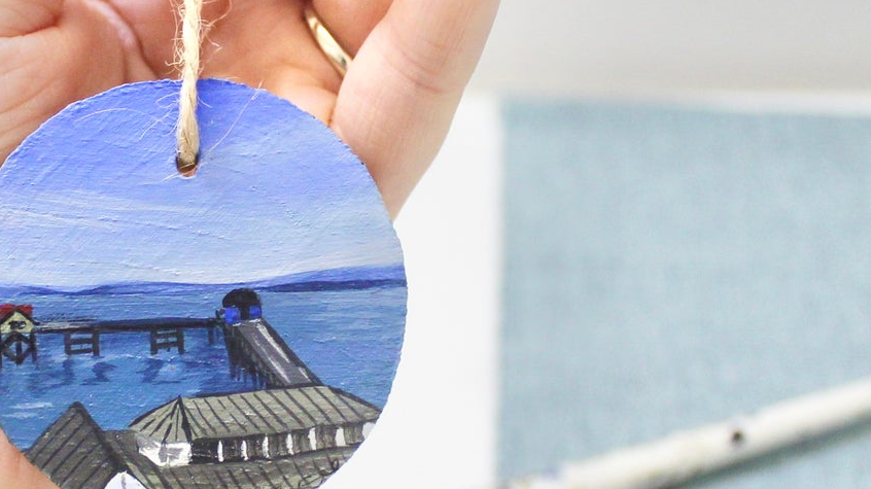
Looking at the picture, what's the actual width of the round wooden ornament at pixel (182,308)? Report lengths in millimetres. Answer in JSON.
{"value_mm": 72}
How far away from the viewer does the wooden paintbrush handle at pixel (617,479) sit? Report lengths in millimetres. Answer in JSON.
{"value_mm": 473}
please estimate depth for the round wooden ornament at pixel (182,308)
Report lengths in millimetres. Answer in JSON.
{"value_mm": 353}
